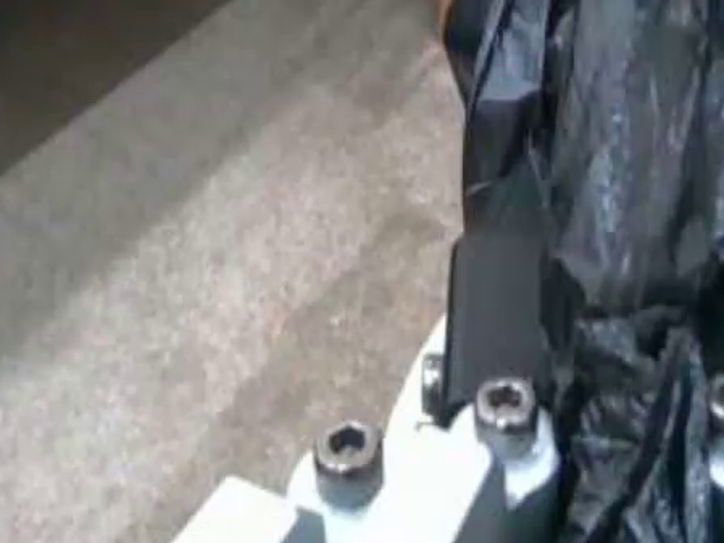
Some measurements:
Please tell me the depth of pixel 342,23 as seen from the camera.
85.8 centimetres

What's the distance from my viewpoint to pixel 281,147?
74.4 centimetres

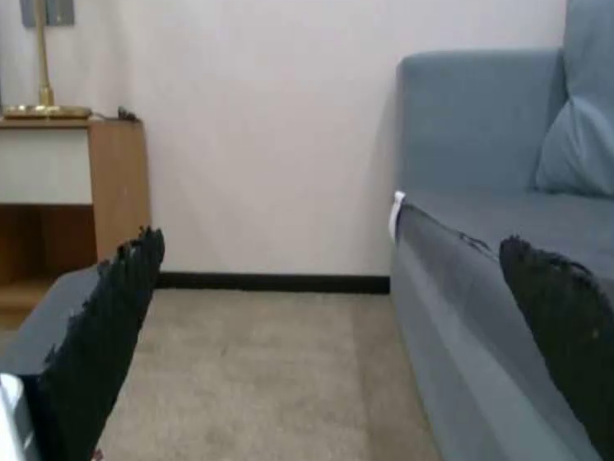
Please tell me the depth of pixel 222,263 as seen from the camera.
138.7 centimetres

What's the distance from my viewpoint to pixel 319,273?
138.0 centimetres

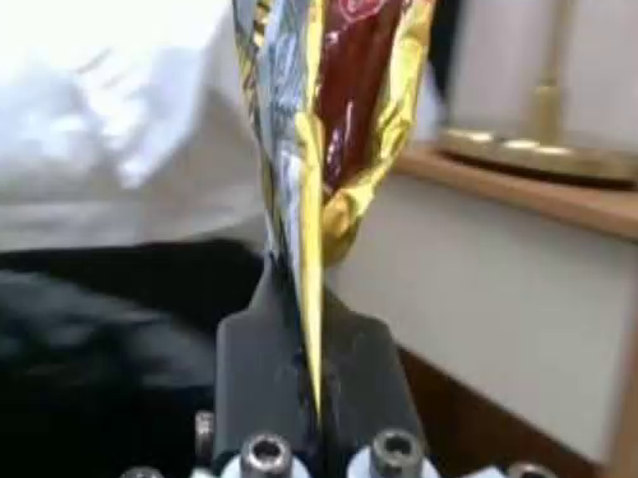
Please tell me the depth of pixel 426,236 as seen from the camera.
70.7 centimetres

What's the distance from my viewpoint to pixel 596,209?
56.7 centimetres

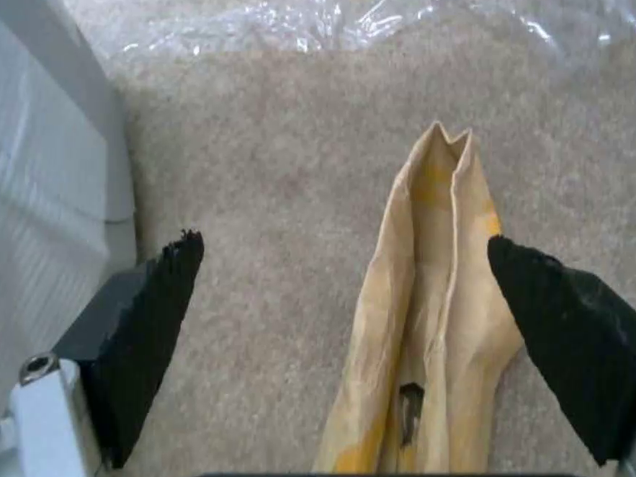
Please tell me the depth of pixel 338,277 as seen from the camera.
25.4 centimetres

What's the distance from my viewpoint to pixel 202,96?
35.2 centimetres

